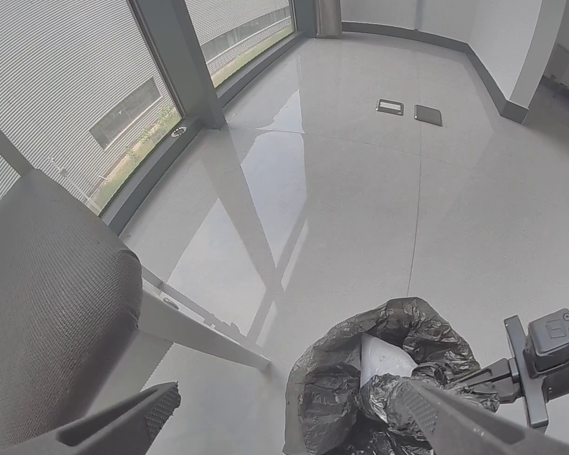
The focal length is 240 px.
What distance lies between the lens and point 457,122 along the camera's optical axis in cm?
89.8

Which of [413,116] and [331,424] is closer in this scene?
[331,424]

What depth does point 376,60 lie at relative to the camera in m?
1.364

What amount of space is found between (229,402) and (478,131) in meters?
1.333

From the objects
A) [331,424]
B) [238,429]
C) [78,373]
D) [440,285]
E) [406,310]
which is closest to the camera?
[78,373]

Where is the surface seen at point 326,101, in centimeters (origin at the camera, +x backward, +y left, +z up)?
(-104.9, -18.8, 58.1)

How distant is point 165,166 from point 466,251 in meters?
1.035

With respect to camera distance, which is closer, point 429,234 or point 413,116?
point 429,234

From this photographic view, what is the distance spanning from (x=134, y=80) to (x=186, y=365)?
954 mm

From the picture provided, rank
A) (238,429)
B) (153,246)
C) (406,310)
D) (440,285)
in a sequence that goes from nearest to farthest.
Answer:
(406,310) < (238,429) < (440,285) < (153,246)

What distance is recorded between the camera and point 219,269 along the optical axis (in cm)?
60.1

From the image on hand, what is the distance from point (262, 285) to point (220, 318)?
13.0cm

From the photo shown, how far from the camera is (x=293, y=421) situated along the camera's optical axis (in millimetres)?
214

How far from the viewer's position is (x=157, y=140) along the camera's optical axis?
2.960 ft

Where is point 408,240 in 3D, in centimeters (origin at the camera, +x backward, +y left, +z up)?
(-58.8, -32.5, -2.6)

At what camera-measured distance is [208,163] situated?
871mm

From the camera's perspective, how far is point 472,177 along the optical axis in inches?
27.61

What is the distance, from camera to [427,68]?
1277mm

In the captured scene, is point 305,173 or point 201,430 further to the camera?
point 305,173

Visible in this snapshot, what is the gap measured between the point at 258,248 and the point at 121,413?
571 millimetres

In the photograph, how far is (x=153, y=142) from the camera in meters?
0.884

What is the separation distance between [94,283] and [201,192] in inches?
28.35

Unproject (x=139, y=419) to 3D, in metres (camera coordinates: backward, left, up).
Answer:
(-0.055, 0.049, -0.062)
